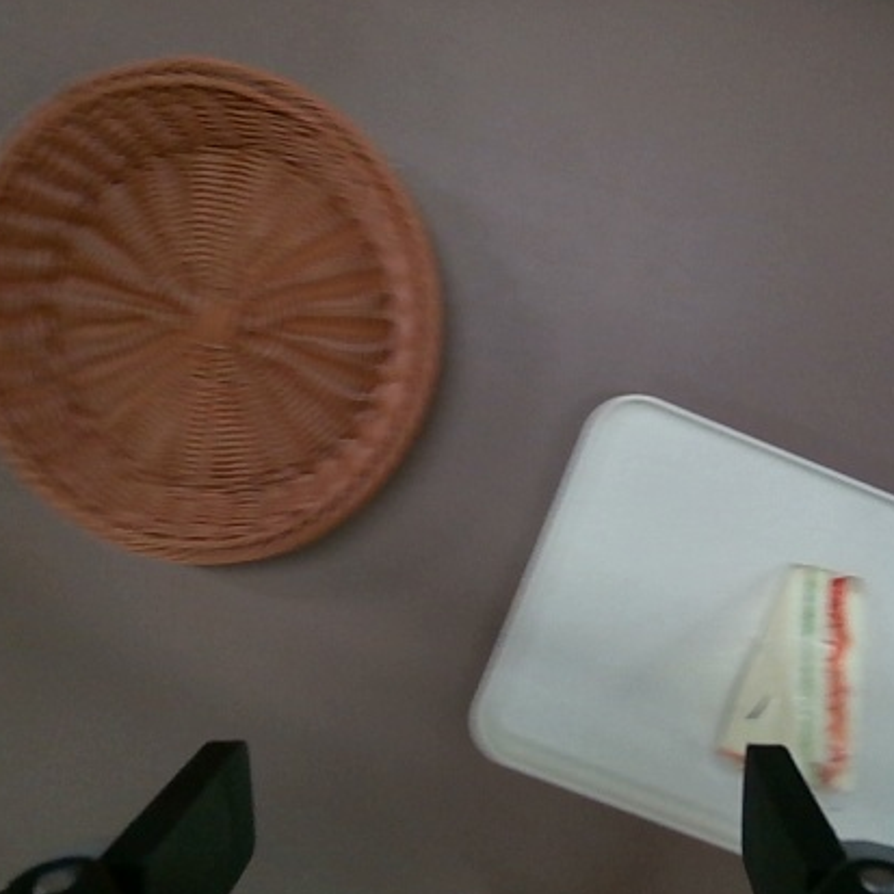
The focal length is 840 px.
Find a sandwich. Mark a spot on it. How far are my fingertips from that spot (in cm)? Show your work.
Where the fingertips would meet: at (504, 754), depth ≈ 16.3 cm
Sandwich: at (804, 678), depth ≈ 56.4 cm
Ahead = object depth − fingertip depth = 56.4 − 16.3 = 40.1 cm
Right of the fingertips ≈ 17.2 cm
Down from the fingertips ≈ 7.8 cm
Distance = √(ahead² + right² + down²) = √(40.1² + 17.2² + 7.8²) = 44.3 cm
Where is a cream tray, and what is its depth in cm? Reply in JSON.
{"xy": [624, 605], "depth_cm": 56.1}
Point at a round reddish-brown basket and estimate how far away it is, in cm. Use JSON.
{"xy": [191, 310], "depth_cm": 53.3}
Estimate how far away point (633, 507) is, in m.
0.55
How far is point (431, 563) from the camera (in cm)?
56.1
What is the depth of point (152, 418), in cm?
54.0
